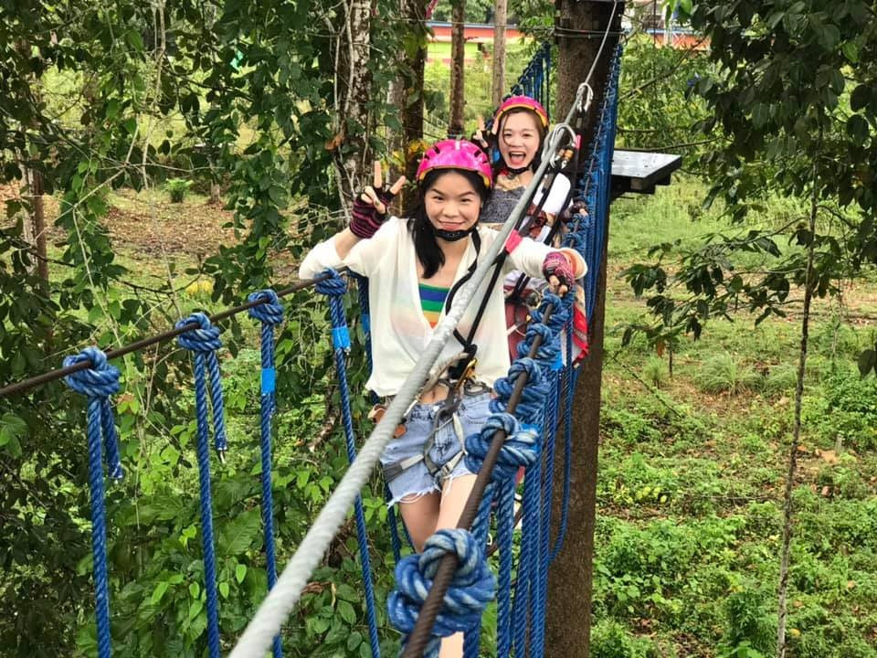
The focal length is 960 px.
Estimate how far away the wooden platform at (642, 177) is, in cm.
376.6
